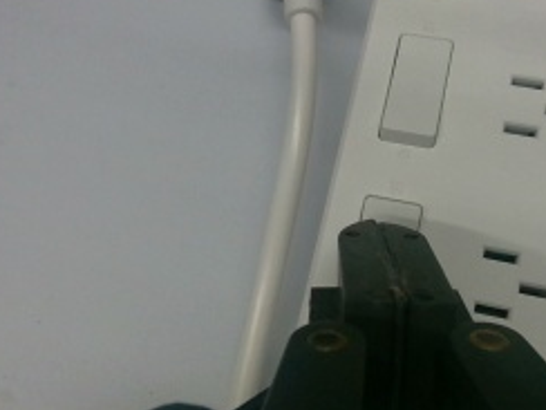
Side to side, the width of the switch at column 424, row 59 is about 0.013 meters.
